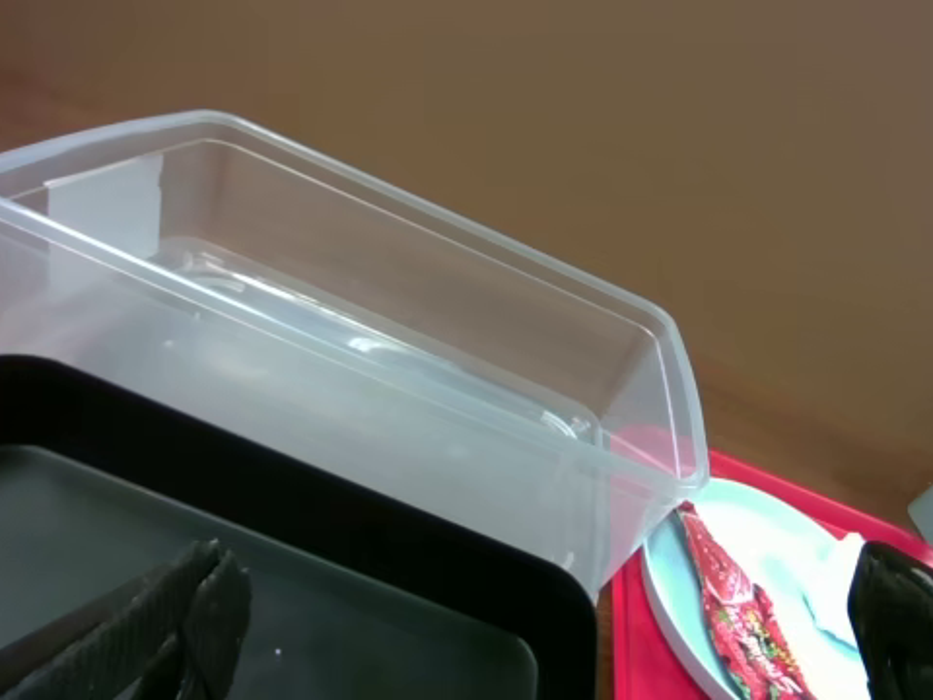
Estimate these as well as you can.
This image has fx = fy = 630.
To aim the TCP right at the red tray seen at (657, 669), is that up or down in the image?
down
I need to line up with the red tray seen at (657, 669). How far sideways (inches)? A rough figure will do.
2 inches right
The blue plate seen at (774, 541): how far in front of the fingers, along the direction the hand points (inches)? A rough figure will do.
10 inches
How much does the wrist need to advance for the fingertips to be even with the red tray seen at (657, 669) (inches)? A rough figure will do.
5 inches
